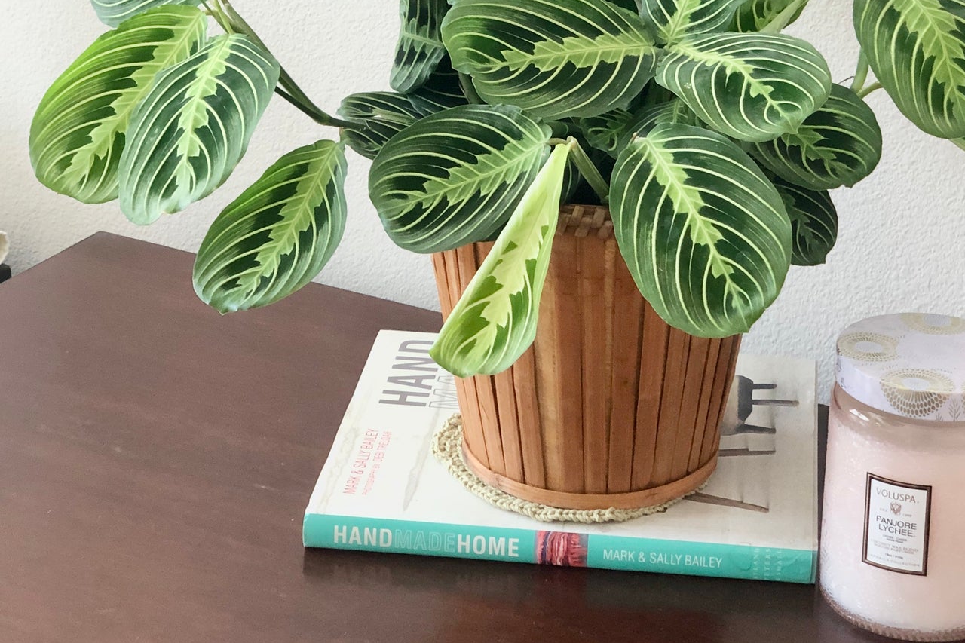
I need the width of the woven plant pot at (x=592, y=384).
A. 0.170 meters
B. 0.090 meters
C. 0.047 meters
A. 0.170 meters
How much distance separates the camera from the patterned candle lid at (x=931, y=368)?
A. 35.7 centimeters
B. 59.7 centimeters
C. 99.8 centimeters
C. 99.8 centimeters
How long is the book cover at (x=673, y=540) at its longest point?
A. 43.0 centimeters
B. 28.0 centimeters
B. 28.0 centimeters
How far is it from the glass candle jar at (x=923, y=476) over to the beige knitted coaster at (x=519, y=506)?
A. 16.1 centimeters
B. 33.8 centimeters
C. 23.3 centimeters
C. 23.3 centimeters
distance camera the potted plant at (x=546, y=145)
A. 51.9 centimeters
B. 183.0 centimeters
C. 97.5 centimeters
C. 97.5 centimeters
